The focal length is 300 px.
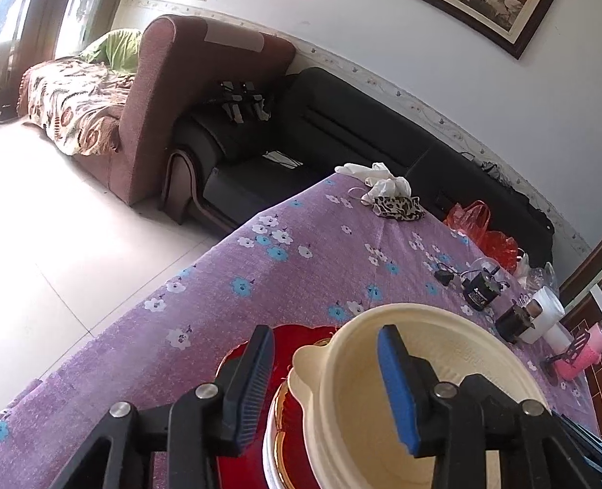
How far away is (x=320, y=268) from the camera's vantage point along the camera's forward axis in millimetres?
375

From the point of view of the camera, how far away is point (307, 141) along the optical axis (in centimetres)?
148.9

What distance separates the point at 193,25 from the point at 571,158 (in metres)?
2.08

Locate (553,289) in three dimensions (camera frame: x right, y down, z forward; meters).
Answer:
(1.191, 0.207, 1.045)

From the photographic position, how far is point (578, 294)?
1.23 m

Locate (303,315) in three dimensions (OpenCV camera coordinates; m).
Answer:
(0.002, 0.075, 0.311)

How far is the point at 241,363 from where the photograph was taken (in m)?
0.09

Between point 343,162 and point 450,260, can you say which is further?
point 343,162

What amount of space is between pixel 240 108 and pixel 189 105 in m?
0.24

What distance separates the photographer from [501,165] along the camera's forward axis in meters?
1.44

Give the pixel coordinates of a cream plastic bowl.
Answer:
(368, 430)

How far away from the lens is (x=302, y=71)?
4.896 feet

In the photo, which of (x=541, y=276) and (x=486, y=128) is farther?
(x=486, y=128)

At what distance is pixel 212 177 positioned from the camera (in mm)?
1193

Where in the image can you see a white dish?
(273,469)

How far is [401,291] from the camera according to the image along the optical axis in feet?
1.39

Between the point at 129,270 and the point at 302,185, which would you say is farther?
the point at 302,185

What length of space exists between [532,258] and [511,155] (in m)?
0.62

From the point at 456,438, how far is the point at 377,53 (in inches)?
73.07
